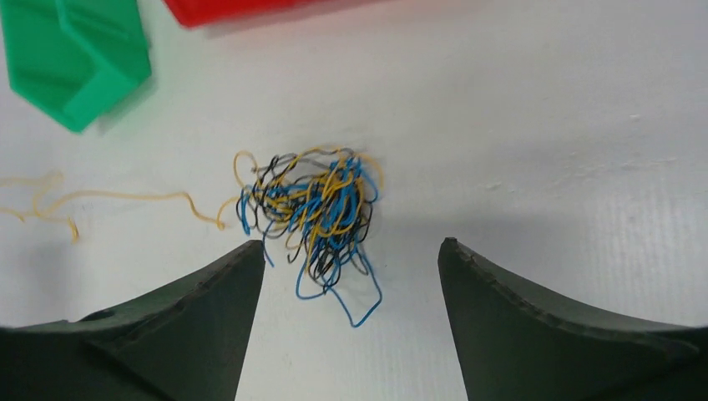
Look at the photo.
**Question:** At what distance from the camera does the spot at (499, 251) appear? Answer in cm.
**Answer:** 21.3 cm

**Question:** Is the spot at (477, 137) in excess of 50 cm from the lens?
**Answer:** no

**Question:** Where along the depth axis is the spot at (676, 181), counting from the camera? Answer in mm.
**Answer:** 175 mm

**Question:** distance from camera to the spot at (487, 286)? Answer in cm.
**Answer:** 9.4 cm

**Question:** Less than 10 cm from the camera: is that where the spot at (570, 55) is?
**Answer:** no

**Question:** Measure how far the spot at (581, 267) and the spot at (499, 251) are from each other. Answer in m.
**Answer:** 0.042 m

